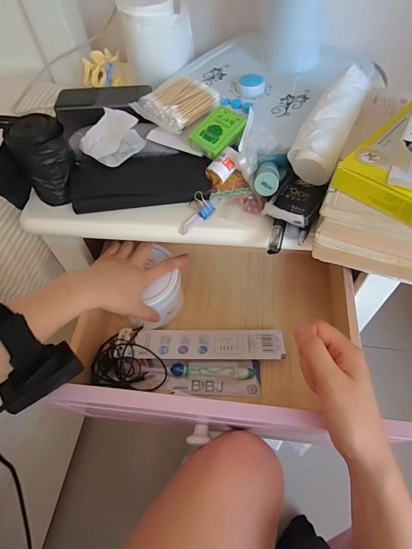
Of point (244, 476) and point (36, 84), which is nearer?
point (244, 476)

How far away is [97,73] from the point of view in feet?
1.638

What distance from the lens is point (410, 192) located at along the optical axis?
0.880 feet

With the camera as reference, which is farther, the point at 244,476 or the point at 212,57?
the point at 212,57

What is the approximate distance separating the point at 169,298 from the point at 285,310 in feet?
0.600

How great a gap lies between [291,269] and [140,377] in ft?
0.957

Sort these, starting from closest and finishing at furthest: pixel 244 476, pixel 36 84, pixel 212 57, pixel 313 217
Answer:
pixel 244 476 < pixel 313 217 < pixel 212 57 < pixel 36 84

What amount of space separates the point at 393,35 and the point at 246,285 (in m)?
0.487

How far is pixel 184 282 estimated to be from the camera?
1.787 ft

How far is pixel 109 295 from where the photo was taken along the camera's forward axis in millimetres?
352

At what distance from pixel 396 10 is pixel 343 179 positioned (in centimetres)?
44.4

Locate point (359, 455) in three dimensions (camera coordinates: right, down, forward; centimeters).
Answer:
(11.4, 13.4, 24.5)

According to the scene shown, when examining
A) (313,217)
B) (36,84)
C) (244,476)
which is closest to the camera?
(244,476)

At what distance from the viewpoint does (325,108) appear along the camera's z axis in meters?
0.348

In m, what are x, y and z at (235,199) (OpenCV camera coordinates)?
(0.034, -0.086, 0.377)

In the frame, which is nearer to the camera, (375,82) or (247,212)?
(247,212)

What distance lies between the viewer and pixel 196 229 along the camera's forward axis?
0.366 m

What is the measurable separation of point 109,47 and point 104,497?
850 mm

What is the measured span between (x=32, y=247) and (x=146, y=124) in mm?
233

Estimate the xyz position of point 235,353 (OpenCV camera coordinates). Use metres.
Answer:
(0.041, 0.110, 0.463)

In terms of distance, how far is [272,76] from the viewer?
1.580ft

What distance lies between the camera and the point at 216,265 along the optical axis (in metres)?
0.557

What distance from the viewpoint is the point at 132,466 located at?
734 millimetres
